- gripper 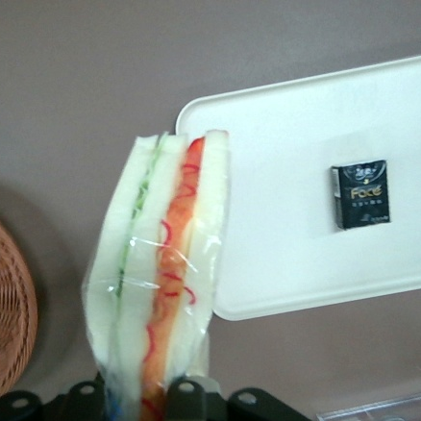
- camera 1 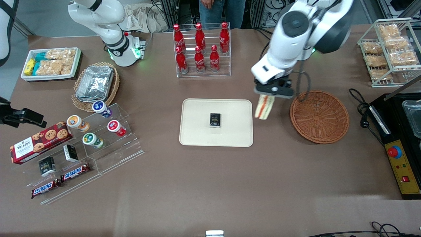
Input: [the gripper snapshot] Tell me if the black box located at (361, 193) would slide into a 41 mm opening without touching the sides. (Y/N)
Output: N
